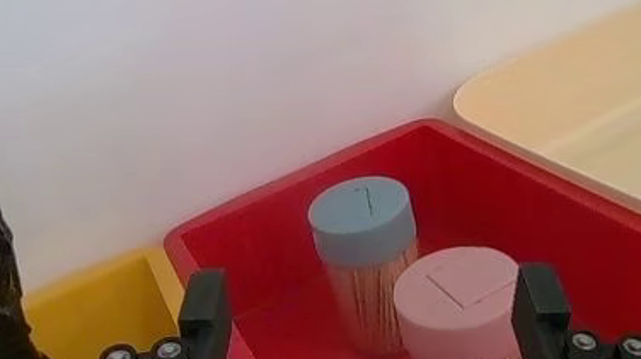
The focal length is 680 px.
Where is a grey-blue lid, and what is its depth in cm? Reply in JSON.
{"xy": [360, 220], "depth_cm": 31.2}
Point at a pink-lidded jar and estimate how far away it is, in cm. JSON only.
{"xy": [454, 296], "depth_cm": 25.1}
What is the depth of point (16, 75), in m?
0.326
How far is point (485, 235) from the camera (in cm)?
39.6
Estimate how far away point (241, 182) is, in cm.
39.8
